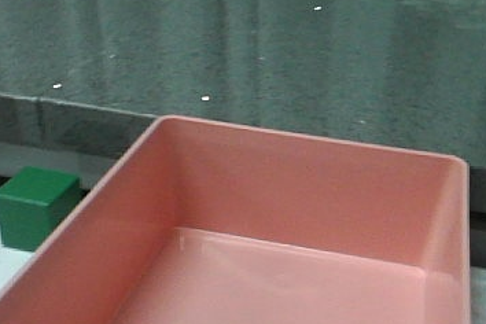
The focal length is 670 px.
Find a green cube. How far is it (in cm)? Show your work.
Location: (33, 202)
Edges: (0, 236), (59, 172)
Apparent size = sqrt((59 - 0)^2 + (236 - 172)^2) = 87 px
Physical size: about 6.9 cm
Distance from the camera = focal length * physical size / apparent size = 670 * 6.9 / 87 = 53.1 cm
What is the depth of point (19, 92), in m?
0.566
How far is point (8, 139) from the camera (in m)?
0.585
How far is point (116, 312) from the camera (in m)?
0.479
